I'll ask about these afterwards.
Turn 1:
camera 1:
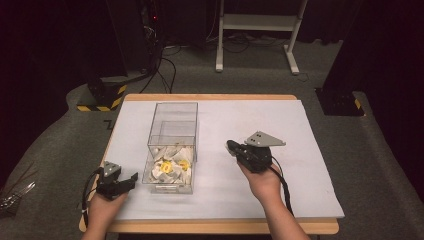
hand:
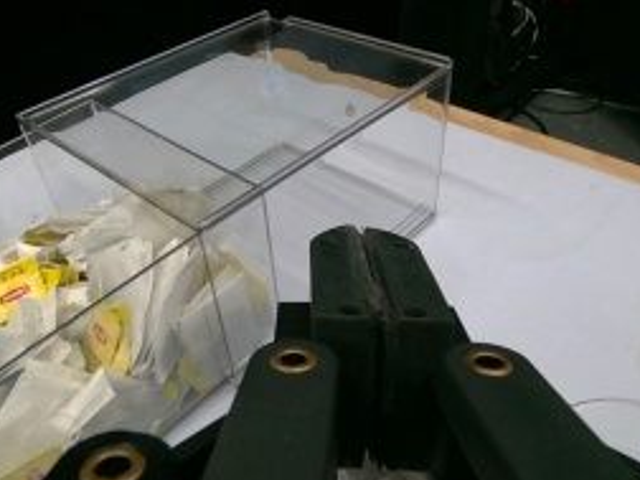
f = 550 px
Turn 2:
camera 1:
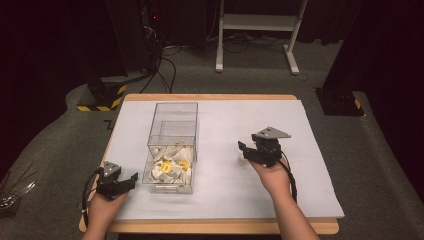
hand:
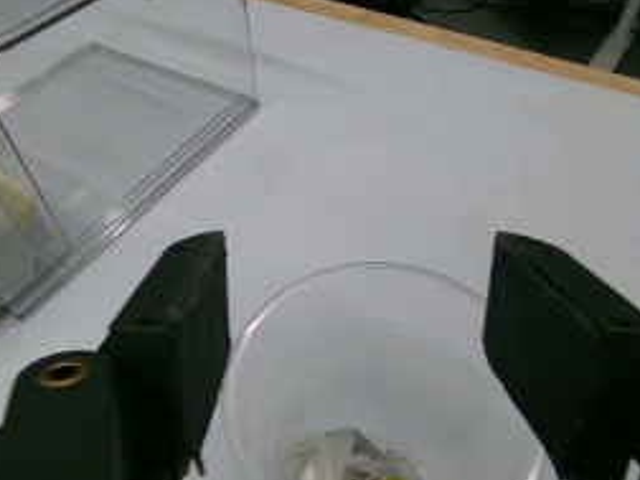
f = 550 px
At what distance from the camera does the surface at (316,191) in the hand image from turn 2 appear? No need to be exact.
30 centimetres.
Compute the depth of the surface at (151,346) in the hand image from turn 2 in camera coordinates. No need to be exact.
7 centimetres.
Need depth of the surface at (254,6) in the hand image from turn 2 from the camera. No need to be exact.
44 centimetres.
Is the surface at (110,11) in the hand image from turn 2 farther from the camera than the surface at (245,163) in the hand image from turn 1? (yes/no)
No.
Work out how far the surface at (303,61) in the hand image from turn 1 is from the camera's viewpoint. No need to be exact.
39 centimetres.
